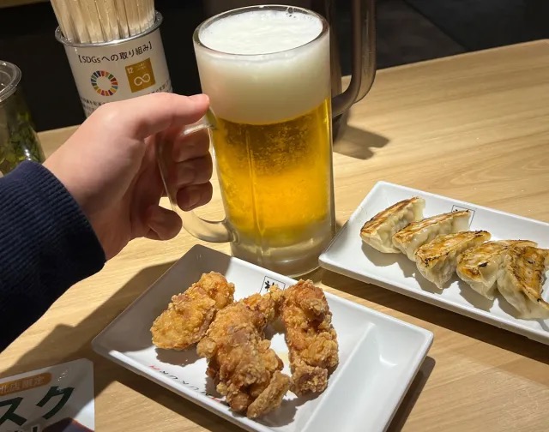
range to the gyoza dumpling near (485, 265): 21.4 inches
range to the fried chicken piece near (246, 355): 19.6 inches
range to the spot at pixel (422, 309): 22.3 inches
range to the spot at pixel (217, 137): 22.3 inches
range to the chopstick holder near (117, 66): 27.8 inches
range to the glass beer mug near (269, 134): 21.3 inches
